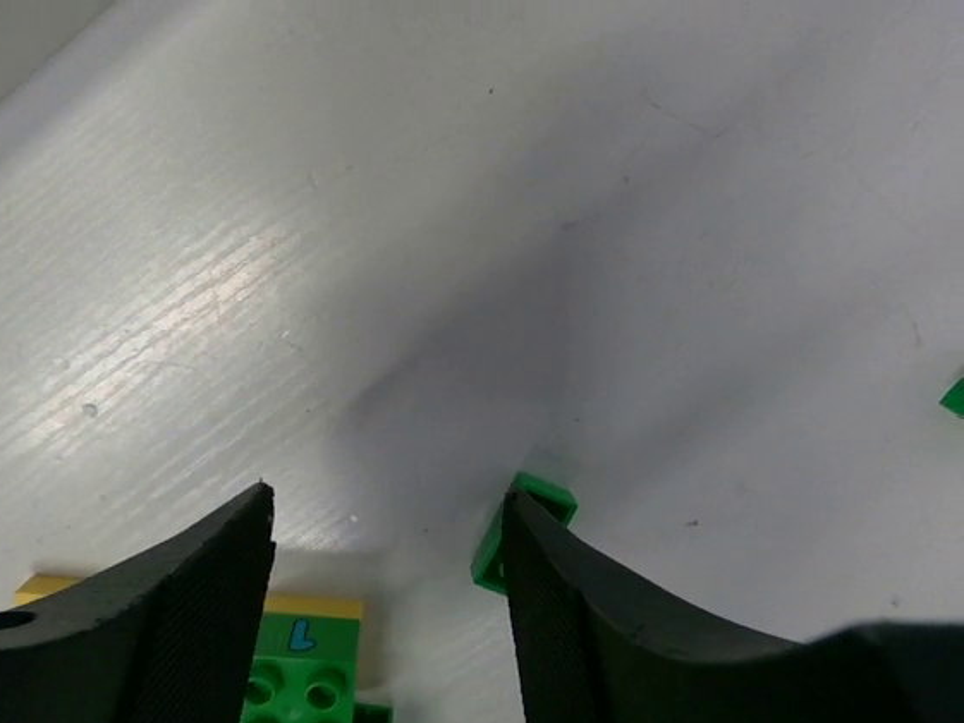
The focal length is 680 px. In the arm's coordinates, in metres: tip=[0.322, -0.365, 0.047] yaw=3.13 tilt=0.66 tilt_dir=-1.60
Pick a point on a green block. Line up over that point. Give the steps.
Green block: at (298, 711)
Where the gripper would land: (390, 453)
Gap right in the image ≈ -0.023 m
Gap up in the image ≈ -0.062 m
Image right, in the arm's axes = (cos(yaw), sin(yaw)) = (cos(3.13), sin(3.13)) = (-1.000, 0.012)
Image up, in the arm's axes = (-sin(yaw), cos(yaw)) = (-0.012, -1.000)
Move = gap right × image right + gap up × image up = -0.023 × (-1.000, 0.012) + (-0.062) × (-0.012, -1.000) = (0.024, 0.062) m
New position = tip + move = (0.322, -0.365) + (0.024, 0.062) = (0.346, -0.303) m
Length of the move = √(0.024² + 0.062²) = 0.066 m
Lined up before moving (within 0.02 m)? 0.066 ≥ 0.02, so no
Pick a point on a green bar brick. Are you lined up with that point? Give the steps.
Green bar brick: at (954, 402)
Where the gripper would land: (390, 453)
Gap right in the image ≈ 0.151 m
Gap up in the image ≈ 0.015 m
Image right, in the arm's axes = (cos(yaw), sin(yaw)) = (cos(3.13), sin(3.13)) = (-1.000, 0.012)
Image up, in the arm's axes = (-sin(yaw), cos(yaw)) = (-0.012, -1.000)
Move = gap right × image right + gap up × image up = 0.151 × (-1.000, 0.012) + 0.015 × (-0.012, -1.000) = (-0.151, -0.013) m
New position = tip + move = (0.322, -0.365) + (-0.151, -0.013) = (0.171, -0.378) m
Length of the move = √((-0.151)² + (-0.013)²) = 0.152 m
Lined up (within 0.02 m)? 0.152 ≥ 0.02, so no
